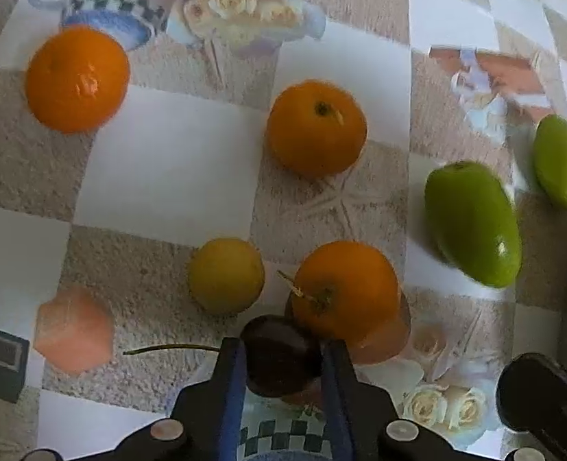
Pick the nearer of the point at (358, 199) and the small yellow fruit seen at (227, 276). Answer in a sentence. In the comparison between the point at (358, 199) and the small yellow fruit seen at (227, 276), the closer to the camera is the small yellow fruit seen at (227, 276).
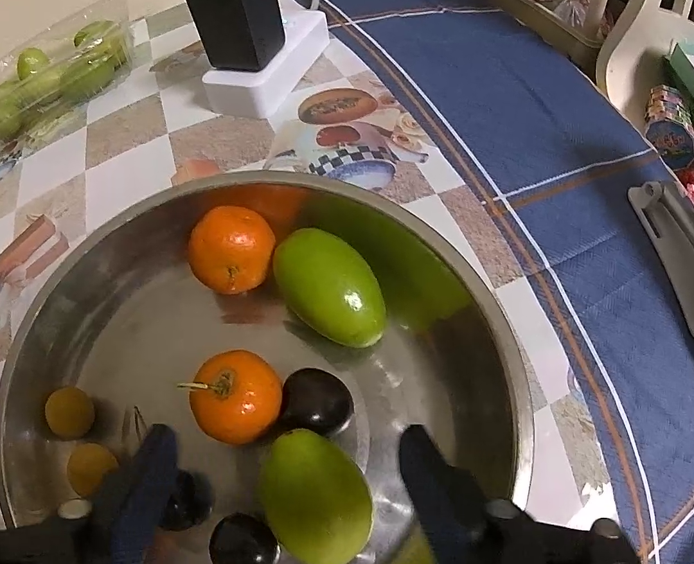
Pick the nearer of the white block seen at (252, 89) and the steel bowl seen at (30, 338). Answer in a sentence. In the comparison between the white block seen at (252, 89) and the steel bowl seen at (30, 338), the closer to the camera is the steel bowl.
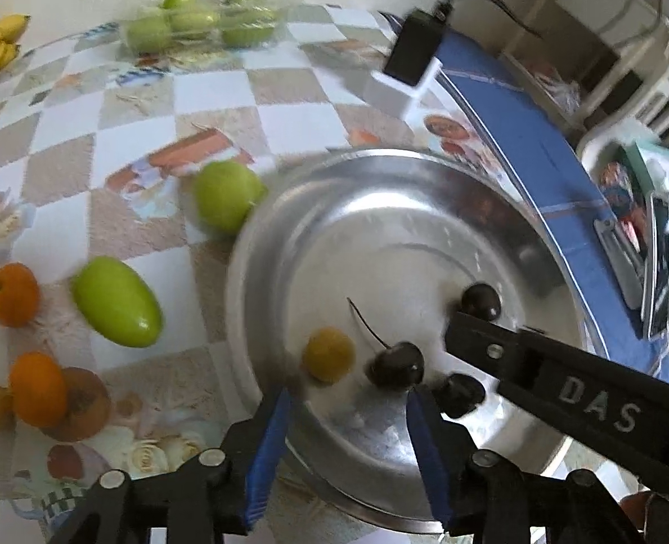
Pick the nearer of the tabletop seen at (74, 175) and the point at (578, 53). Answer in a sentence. In the comparison between the tabletop seen at (74, 175) and the point at (578, 53), the closer to the camera is the tabletop seen at (74, 175).
